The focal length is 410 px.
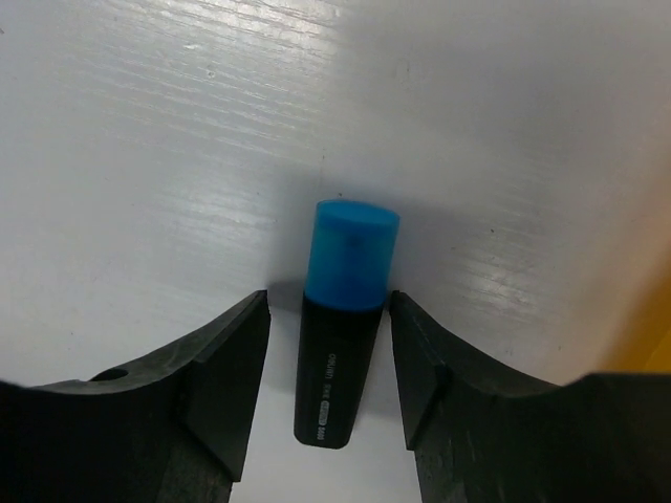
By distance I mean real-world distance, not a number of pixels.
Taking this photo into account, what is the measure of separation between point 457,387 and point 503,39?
94 mm

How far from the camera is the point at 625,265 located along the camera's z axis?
5.33 inches

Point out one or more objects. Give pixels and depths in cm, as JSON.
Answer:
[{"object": "blue cap", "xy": [351, 257], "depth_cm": 12.4}]

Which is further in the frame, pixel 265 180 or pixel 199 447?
pixel 265 180

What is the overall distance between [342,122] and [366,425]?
12.6cm

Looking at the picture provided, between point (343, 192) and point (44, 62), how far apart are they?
0.098m

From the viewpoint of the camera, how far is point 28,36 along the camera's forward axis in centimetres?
11.9

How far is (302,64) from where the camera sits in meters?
0.117

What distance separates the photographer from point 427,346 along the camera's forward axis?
0.092 metres

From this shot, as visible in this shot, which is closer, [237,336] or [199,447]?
[199,447]

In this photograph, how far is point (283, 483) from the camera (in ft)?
0.647

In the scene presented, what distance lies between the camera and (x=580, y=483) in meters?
0.035

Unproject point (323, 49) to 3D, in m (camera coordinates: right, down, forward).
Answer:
(-0.006, -0.056, 0.115)

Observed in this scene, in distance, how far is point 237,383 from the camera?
106 mm

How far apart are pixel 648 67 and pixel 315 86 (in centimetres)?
9.2

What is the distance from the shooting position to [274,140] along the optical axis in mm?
127

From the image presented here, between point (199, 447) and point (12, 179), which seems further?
point (12, 179)

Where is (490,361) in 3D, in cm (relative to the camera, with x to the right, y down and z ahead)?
(3.0, 2.3, 8.5)
